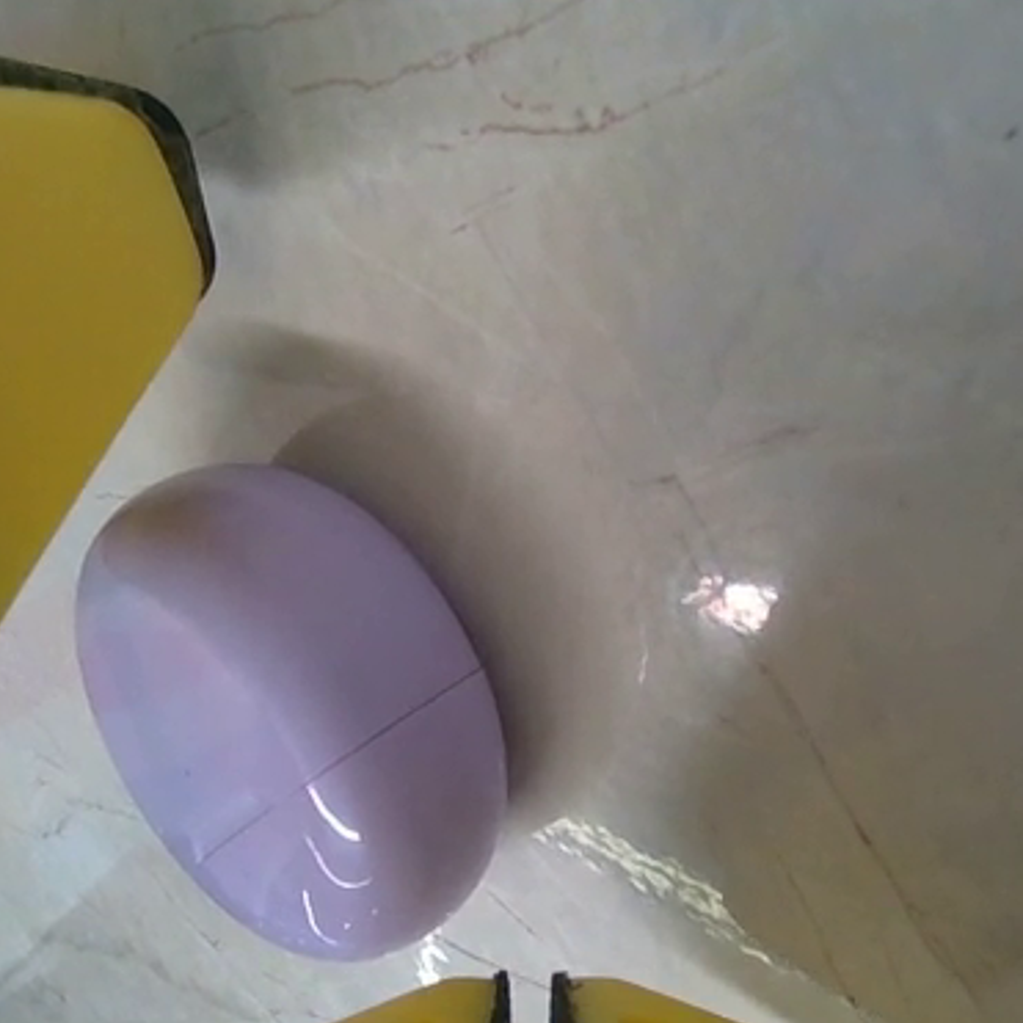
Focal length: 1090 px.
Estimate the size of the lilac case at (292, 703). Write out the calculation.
Actual size ≈ 4.7 cm
Opposite edges: (173, 477), (418, 940)
Apparent size = √((418 − 173)² + (940 − 477)²) = 524 px
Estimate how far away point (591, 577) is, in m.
0.085
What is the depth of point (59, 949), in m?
0.241
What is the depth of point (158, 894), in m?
0.183
